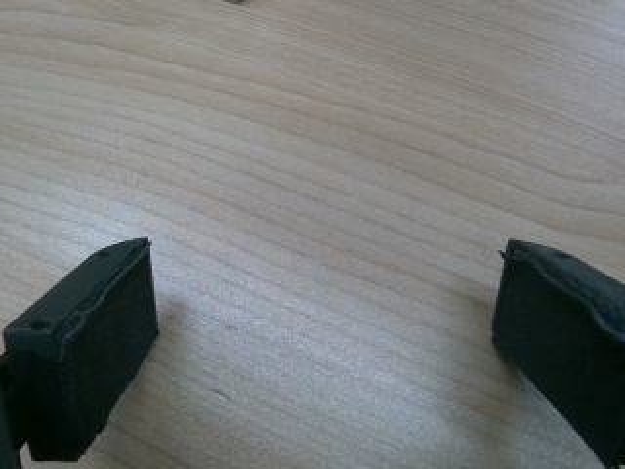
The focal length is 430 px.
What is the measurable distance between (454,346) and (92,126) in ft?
0.398

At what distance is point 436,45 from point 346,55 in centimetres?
3.2

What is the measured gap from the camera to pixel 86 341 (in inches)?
2.40

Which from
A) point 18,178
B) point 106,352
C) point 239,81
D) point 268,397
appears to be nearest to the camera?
point 106,352

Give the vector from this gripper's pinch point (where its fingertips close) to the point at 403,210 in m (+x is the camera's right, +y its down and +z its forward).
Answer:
(0.023, -0.013, 0.007)

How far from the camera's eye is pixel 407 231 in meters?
0.116

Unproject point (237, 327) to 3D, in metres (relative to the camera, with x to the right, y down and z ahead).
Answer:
(-0.018, 0.023, 0.103)

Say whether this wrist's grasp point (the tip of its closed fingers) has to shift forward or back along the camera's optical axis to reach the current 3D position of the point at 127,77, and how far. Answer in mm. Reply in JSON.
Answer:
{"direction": "forward", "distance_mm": 25}

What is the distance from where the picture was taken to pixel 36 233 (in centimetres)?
11.1

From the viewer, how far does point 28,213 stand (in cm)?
11.3

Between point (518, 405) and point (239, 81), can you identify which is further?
point (239, 81)

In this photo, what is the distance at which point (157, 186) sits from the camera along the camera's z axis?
11.9cm

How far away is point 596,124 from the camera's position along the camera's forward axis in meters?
0.136

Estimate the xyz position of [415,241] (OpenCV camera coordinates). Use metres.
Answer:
(0.027, 0.002, 0.115)

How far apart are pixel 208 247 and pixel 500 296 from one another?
71mm

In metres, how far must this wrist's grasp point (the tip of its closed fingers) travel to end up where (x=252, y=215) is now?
0.022

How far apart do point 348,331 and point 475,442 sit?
1.41 inches

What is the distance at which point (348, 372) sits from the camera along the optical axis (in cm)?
9.9

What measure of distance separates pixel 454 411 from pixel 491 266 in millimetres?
38

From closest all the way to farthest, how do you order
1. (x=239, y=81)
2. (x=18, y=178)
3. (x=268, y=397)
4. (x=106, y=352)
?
(x=106, y=352) → (x=268, y=397) → (x=18, y=178) → (x=239, y=81)

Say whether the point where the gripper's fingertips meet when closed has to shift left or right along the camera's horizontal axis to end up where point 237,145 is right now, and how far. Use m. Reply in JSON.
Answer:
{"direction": "left", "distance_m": 0.025}

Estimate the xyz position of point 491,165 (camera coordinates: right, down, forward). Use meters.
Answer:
(0.052, -0.020, 0.128)

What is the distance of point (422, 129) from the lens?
0.435 feet

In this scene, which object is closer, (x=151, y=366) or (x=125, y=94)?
(x=151, y=366)

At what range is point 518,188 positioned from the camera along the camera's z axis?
4.90 inches

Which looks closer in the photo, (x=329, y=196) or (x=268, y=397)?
(x=268, y=397)

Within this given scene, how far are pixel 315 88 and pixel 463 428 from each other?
105mm
